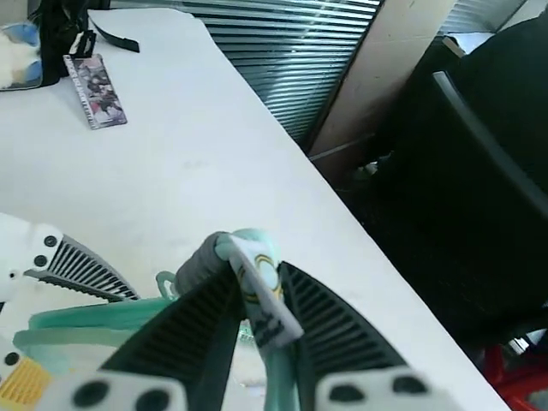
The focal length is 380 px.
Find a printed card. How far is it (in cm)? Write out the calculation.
Position in the image: (96, 90)
Edges: (82, 58), (110, 126)
Span in the image = √((110 − 82)² + (126 − 58)²) = 74 px
True span ≈ 9.4 cm
Depth = focal length × true span / span in the image = 380 × 9.4 / 74 = 48.3 cm
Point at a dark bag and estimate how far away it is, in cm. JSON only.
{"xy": [60, 26], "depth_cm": 45.9}
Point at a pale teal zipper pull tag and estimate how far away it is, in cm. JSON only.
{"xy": [256, 282], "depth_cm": 11.2}
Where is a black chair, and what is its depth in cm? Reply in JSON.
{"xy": [479, 172], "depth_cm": 55.8}
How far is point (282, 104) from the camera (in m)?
1.142
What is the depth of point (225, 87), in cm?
64.6
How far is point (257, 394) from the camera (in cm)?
38.9
